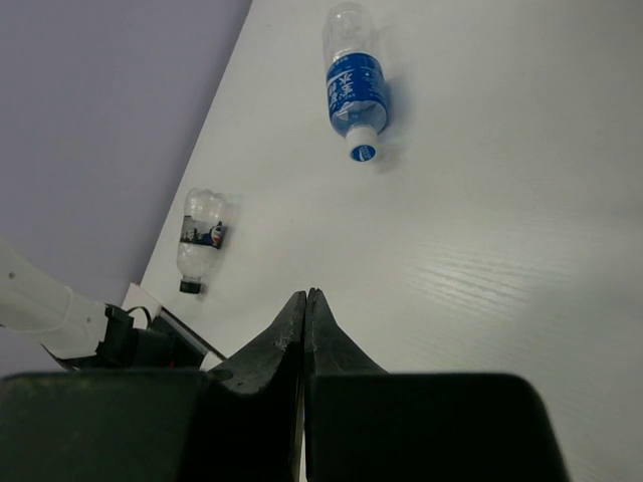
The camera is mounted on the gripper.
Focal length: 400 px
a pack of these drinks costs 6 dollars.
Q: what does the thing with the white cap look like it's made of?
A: clear plastic
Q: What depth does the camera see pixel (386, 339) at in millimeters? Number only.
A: 340
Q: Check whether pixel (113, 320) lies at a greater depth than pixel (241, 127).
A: Nope.
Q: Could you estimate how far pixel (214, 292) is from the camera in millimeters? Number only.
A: 576
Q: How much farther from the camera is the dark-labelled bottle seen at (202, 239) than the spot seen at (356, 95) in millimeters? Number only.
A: 177
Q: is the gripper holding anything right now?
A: no, nothing
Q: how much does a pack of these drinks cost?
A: a pack costs 6 dollars.
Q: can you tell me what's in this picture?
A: a dark gripper points over a pale surface with two clear plastic bottles lying on it, and part of a white and black robot arm shows at the left.
